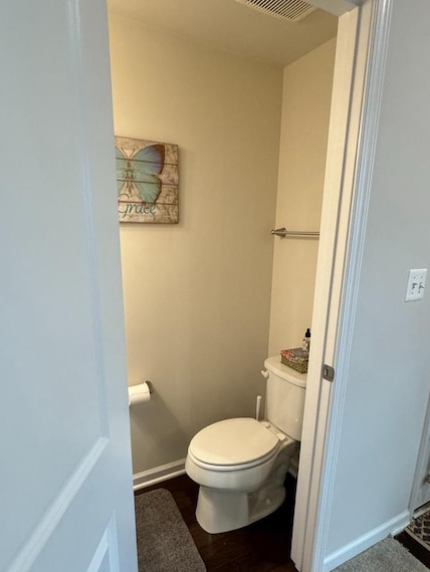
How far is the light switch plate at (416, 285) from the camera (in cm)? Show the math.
Edges: (418, 268), (413, 301)
Real size ≈ 12.3 cm
Apparent size = sqrt((418 - 413)^2 + (301 - 268)^2) = 33 px
Focal length ≈ 340 px
Depth = focal length * real size / apparent size = 340 * 12.3 / 33 = 126.7 cm
